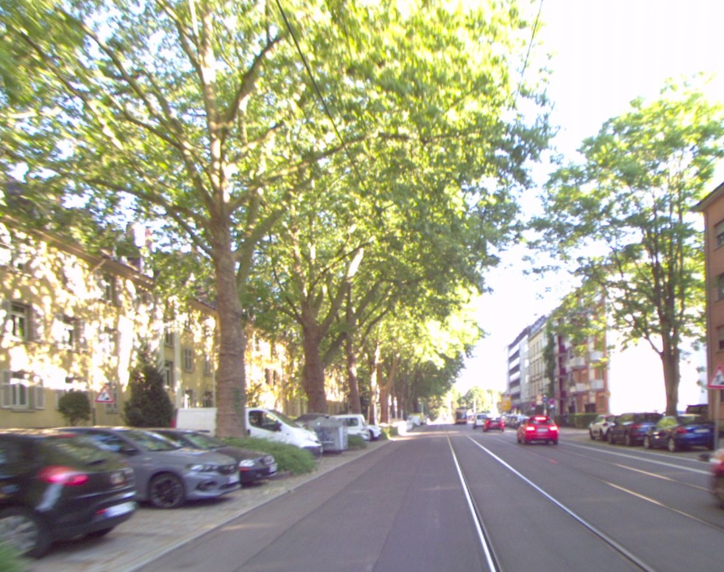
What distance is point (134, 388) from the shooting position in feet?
108

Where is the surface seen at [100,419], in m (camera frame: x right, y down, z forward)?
(-13.30, 7.20, 32.49)

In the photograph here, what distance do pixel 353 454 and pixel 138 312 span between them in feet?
60.4

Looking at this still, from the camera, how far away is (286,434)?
19258mm

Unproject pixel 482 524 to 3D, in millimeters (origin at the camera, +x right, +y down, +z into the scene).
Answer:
(1867, 3625, 8505)

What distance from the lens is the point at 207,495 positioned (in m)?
10.5

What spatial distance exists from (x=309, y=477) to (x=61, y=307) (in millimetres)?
19338

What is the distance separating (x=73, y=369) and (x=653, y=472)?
1058 inches

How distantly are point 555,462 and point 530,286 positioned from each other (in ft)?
67.2

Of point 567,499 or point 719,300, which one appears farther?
point 719,300

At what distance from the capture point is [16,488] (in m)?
6.72

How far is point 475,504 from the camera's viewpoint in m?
10.5

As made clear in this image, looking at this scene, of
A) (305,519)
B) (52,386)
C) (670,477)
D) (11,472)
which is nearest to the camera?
(11,472)

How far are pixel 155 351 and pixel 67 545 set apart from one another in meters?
27.2

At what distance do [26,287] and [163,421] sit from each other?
8457mm

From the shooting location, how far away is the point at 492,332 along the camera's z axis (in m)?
60.9

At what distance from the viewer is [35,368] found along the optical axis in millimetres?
28131

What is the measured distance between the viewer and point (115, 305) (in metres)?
35.3

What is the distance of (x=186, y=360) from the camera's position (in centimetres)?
4361

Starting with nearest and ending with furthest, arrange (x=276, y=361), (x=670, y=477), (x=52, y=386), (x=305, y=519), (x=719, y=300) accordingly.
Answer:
(x=305, y=519) → (x=670, y=477) → (x=52, y=386) → (x=719, y=300) → (x=276, y=361)

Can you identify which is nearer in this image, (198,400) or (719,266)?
(719,266)

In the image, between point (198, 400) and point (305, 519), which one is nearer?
point (305, 519)

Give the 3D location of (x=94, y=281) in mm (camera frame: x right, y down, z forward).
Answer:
(-13354, 237, 33770)
